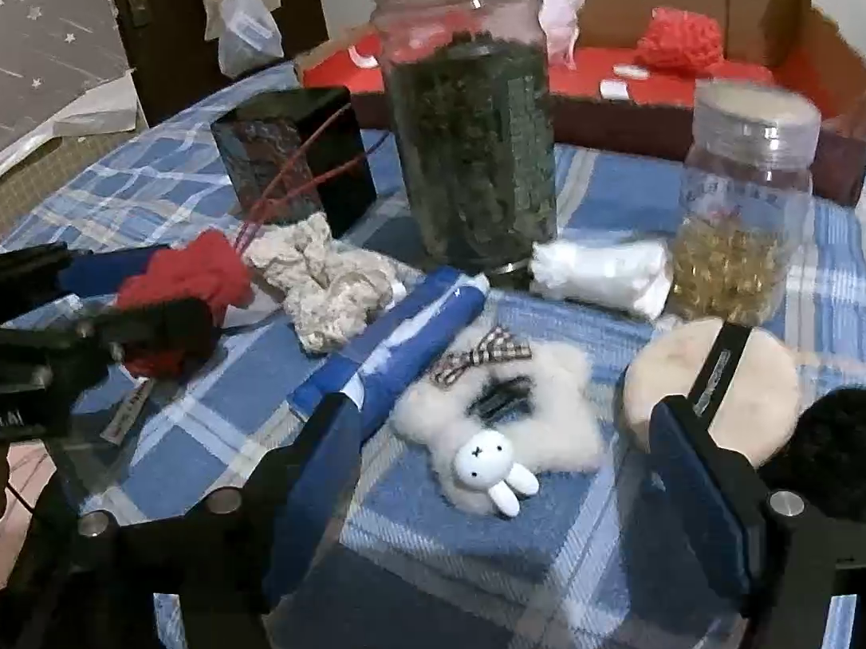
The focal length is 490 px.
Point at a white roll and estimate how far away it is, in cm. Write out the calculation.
Location: (601, 268)
Edges: (532, 280), (672, 280)
Size in pixels = 672 - 532 = 140 px
True size ~ 4.8 cm
Depth = focal length * true size / size in pixels = 490 * 4.8 / 140 = 16.8 cm
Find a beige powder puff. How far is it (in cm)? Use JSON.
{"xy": [710, 388], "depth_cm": 12.7}
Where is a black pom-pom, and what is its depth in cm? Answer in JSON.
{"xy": [846, 449], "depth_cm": 9.2}
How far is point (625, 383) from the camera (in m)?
0.14
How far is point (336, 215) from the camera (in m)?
0.23
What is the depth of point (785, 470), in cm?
10.2
